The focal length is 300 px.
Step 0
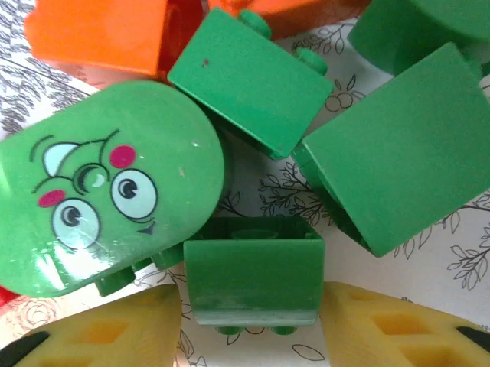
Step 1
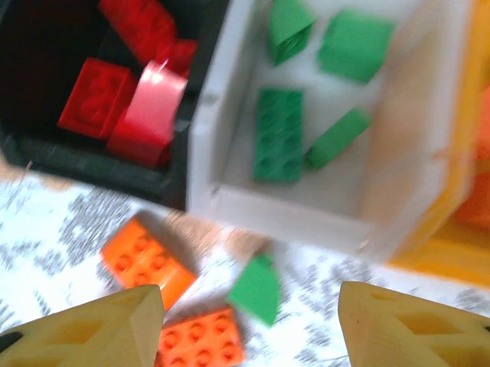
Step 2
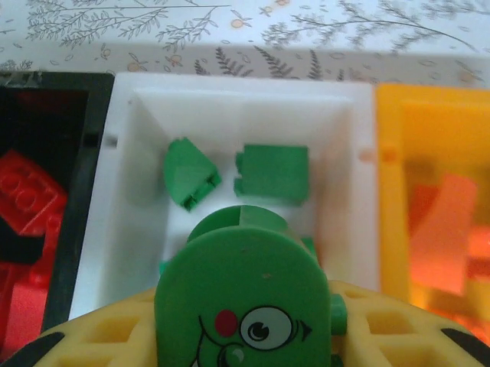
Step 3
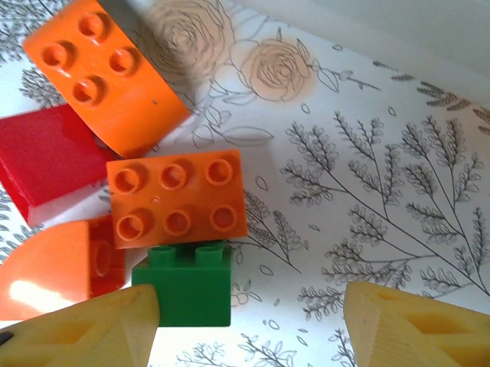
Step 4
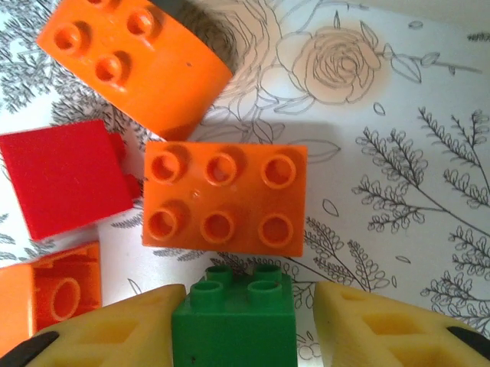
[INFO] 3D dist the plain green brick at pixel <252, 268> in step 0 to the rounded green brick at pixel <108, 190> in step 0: 3.7 centimeters
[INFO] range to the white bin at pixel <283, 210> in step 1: 16.7 centimeters
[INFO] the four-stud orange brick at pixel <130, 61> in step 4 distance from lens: 8.9 centimeters
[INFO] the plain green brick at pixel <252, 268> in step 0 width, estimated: 3.2 centimeters
